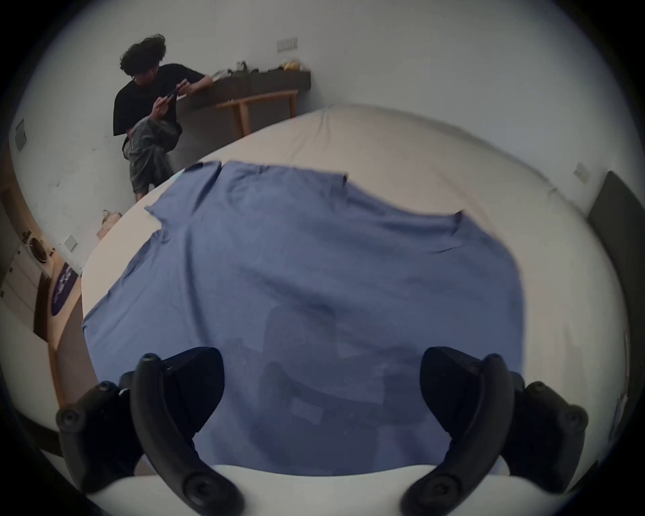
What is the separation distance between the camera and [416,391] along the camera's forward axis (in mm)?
107

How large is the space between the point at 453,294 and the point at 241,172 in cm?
36.3

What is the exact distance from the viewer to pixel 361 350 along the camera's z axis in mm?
130

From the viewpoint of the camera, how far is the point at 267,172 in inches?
11.97

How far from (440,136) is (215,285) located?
0.816 metres

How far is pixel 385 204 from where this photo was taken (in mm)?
238

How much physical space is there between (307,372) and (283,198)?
21.2 centimetres

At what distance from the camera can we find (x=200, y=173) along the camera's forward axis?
11.78 inches

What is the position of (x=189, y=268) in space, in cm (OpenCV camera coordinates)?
(-14.6, 1.1, 17.8)

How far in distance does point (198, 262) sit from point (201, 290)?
0.039m

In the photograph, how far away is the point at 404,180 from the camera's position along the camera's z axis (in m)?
0.282

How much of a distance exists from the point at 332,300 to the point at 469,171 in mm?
467

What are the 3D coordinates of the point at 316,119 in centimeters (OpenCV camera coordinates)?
(-2.2, -50.7, 57.6)

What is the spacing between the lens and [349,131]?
1.526 ft

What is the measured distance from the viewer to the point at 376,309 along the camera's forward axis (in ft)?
0.494

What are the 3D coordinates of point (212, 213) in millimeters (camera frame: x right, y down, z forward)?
(-155, -64, 236)

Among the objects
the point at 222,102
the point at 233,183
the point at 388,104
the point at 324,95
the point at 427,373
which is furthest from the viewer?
the point at 324,95

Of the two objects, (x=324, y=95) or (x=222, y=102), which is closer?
(x=222, y=102)

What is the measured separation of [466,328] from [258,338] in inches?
7.07

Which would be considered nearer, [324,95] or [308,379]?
[308,379]

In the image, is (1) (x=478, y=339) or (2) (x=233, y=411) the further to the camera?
(1) (x=478, y=339)

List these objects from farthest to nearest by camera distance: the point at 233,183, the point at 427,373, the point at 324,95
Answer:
the point at 324,95, the point at 233,183, the point at 427,373

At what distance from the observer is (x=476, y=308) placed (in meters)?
0.143
